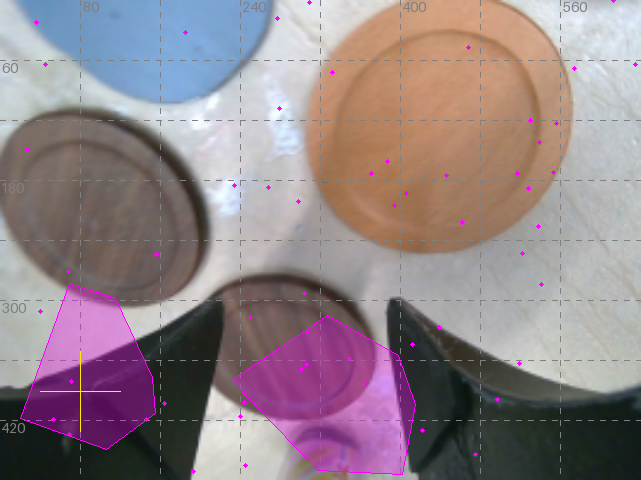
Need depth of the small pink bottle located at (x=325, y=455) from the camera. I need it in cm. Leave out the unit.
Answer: 20
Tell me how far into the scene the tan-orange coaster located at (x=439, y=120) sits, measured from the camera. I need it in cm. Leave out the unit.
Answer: 13
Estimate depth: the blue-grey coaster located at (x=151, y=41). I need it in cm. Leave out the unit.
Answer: 13
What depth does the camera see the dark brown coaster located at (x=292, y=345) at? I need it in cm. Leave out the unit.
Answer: 19
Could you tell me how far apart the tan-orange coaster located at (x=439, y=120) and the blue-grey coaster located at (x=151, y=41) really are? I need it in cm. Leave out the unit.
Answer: 10
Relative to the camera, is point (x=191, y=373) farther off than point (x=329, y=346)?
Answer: Nope
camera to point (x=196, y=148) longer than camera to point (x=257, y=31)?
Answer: Yep
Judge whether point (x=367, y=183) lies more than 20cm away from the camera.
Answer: Nope
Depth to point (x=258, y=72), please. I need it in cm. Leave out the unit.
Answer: 14
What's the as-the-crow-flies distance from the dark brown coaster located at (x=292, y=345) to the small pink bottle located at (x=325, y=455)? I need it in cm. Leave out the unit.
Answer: 7
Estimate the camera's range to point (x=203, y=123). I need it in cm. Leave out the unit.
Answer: 15
